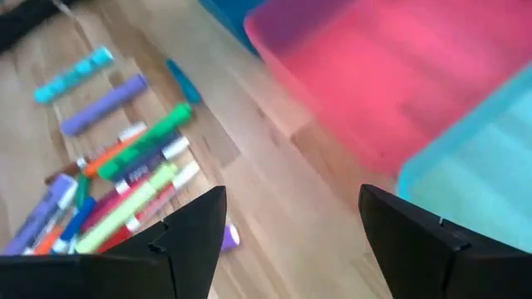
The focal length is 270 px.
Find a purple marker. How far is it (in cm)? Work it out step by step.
Location: (125, 92)
Edge pixels: (63, 132), (146, 78)
Size in the image = sqrt((146 - 63)**2 + (132 - 78)**2) = 99 px
True size ~ 12.4 cm
Distance from the camera = focal length * true size / size in the image = 270 * 12.4 / 99 = 33.8 cm
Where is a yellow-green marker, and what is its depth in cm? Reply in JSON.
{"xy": [115, 219], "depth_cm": 26.3}
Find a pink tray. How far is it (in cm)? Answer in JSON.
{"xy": [391, 65], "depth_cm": 26.1}
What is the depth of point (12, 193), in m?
0.333
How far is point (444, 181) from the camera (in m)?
0.210
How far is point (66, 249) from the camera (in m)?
0.271
